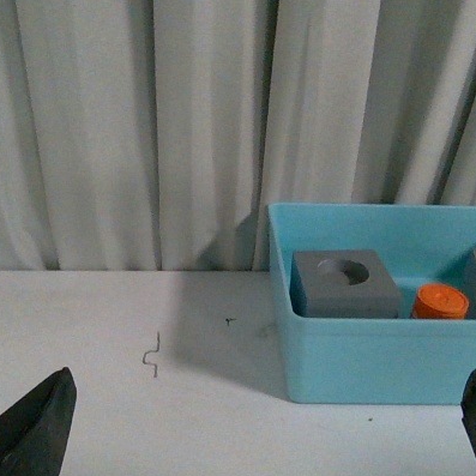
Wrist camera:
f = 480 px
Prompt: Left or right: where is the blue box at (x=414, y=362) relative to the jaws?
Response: right

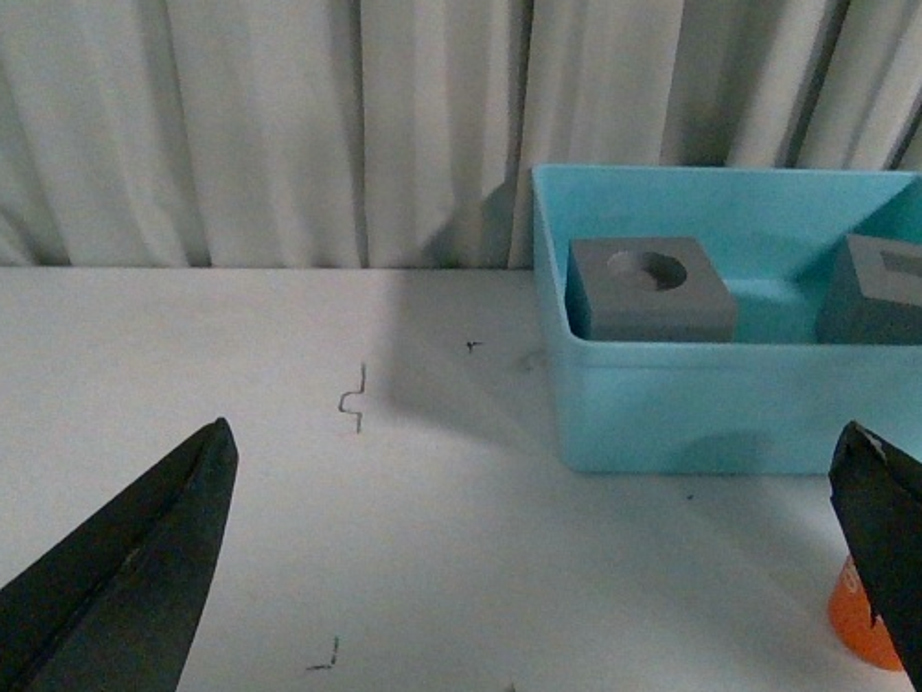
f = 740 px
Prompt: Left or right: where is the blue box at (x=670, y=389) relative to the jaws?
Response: right

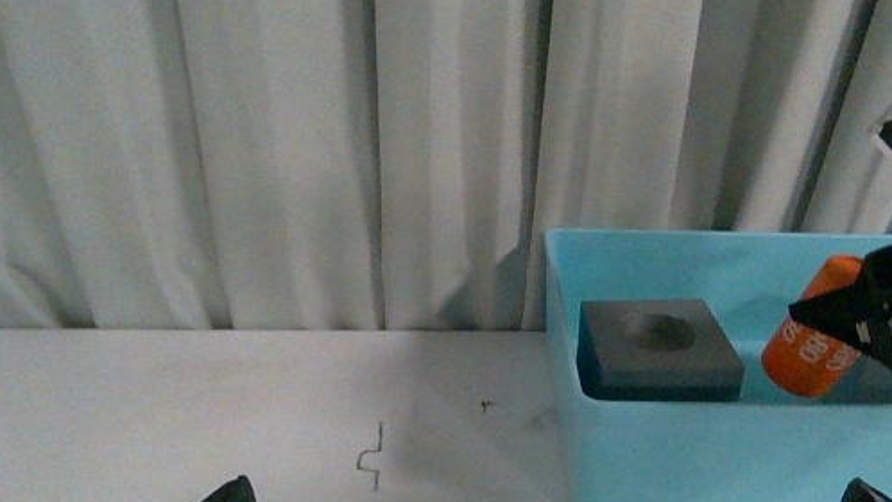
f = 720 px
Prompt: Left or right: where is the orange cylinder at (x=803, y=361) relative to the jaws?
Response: right

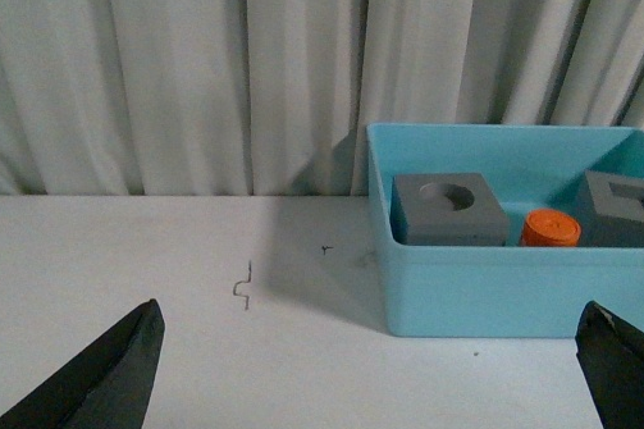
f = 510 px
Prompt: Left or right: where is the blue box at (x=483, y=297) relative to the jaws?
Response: right

